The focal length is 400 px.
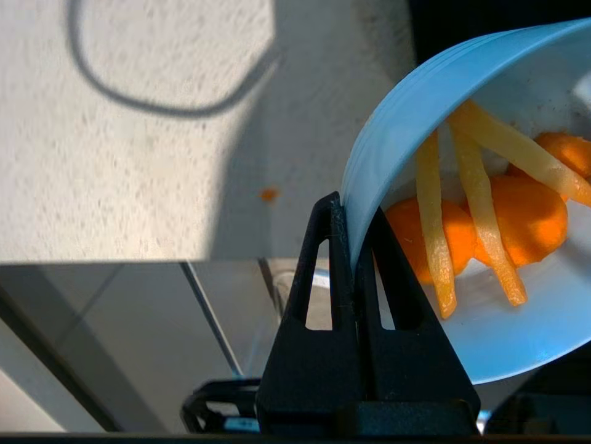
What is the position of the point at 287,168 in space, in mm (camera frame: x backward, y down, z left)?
(-250, -33, 5)

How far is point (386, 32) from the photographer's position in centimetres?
19.3

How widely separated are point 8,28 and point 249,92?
0.140 meters

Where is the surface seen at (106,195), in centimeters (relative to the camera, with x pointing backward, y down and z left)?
(-29.4, -1.9, 13.5)

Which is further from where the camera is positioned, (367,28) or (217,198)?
(217,198)

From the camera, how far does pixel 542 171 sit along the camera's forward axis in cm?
13.3

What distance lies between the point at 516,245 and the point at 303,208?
0.472 feet

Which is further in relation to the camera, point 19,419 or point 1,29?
point 19,419

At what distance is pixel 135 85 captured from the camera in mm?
238

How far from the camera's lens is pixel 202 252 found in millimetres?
310

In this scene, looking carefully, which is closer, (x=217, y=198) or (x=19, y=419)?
(x=217, y=198)

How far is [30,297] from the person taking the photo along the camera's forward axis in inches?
21.84

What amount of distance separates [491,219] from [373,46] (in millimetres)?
108

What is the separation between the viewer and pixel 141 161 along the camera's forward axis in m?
0.269

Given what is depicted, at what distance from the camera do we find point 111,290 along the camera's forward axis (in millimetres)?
691

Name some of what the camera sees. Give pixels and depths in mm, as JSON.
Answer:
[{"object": "scraps", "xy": [508, 216], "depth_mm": 142}]

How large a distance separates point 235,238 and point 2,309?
0.408 meters

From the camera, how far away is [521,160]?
131 mm
